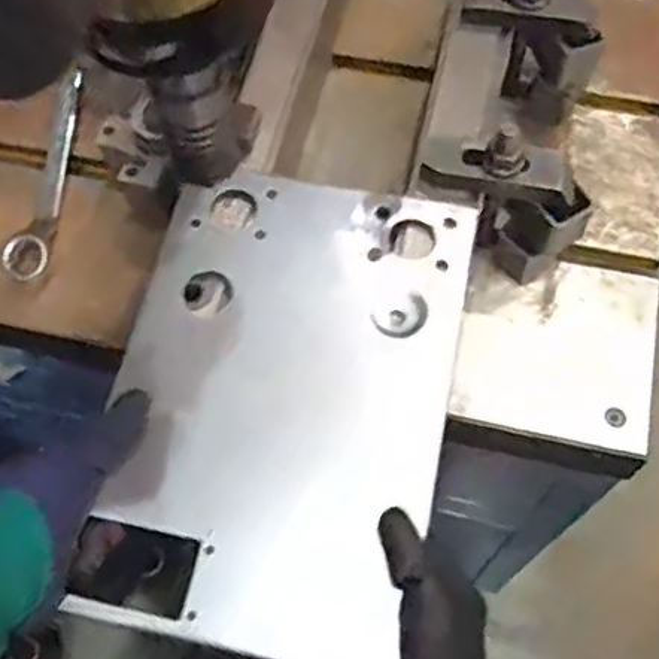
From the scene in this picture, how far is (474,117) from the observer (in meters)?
0.590

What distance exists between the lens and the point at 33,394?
2.652ft

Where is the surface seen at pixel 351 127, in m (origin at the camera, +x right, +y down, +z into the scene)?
(0.018, -0.173, 0.711)

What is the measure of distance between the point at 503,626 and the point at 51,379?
2.800ft

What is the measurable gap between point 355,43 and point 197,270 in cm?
31.8

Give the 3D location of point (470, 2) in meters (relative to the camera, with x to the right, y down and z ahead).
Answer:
(0.108, -0.251, 0.640)

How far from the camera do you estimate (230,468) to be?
495 mm

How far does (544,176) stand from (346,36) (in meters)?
0.282

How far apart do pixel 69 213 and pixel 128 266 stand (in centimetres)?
7.0

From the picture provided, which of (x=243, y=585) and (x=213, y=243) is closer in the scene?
(x=243, y=585)

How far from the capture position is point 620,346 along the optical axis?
615 millimetres

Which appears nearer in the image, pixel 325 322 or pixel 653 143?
pixel 325 322

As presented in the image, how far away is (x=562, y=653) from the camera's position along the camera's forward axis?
4.221ft

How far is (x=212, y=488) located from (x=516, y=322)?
26.4 centimetres

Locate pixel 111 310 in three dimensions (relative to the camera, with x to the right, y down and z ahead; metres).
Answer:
(-0.170, -0.015, 0.646)

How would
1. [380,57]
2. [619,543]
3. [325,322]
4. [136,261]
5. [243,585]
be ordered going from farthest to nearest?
1. [619,543]
2. [380,57]
3. [136,261]
4. [325,322]
5. [243,585]

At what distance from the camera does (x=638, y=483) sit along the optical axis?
129.8 centimetres

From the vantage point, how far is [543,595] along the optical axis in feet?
4.321

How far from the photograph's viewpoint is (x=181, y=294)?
1.773 feet

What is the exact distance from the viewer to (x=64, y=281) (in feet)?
2.143

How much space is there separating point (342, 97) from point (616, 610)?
36.56 inches

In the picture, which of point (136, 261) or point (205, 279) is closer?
point (205, 279)

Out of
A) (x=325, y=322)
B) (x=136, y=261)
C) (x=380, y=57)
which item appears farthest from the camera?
(x=380, y=57)
